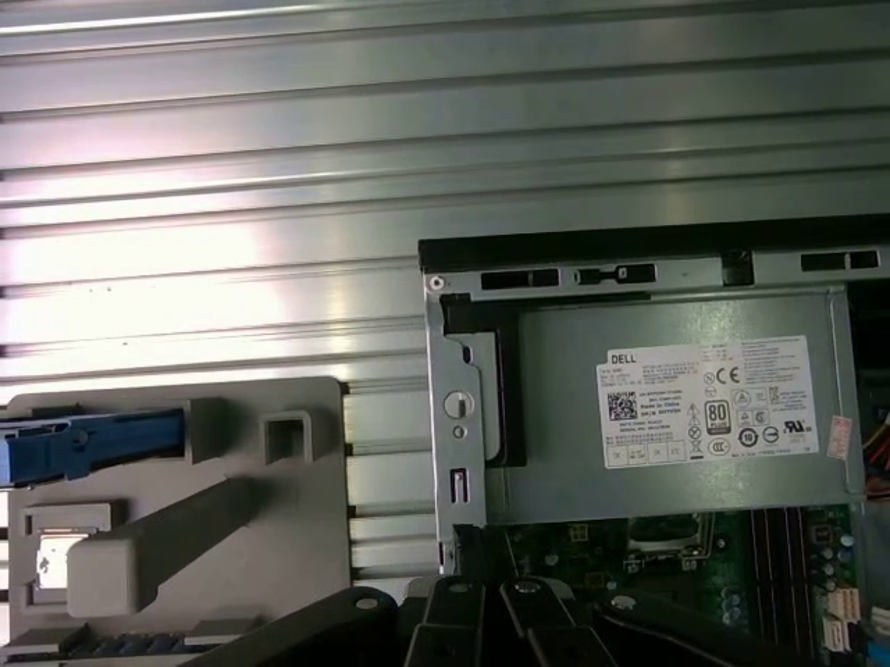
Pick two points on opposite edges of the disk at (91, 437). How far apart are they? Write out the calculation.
True span ≈ 2.4 cm
Opposite edges: (90, 416), (94, 471)
Span in pixels = √((94 − 90)² + (471 − 416)²) = 55 px
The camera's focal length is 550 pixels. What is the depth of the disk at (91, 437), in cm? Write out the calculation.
Distance from the camera = focal length × true span / span in pixels = 550 × 2.4 / 55 = 24.0 cm
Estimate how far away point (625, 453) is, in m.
0.196
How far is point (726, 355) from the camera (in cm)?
19.7
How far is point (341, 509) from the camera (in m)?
0.348
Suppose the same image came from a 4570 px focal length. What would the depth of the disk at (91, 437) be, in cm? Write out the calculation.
Distance from the camera = focal length × true span / span in pixels = 4570 × 2.4 / 55 = 199.4 cm
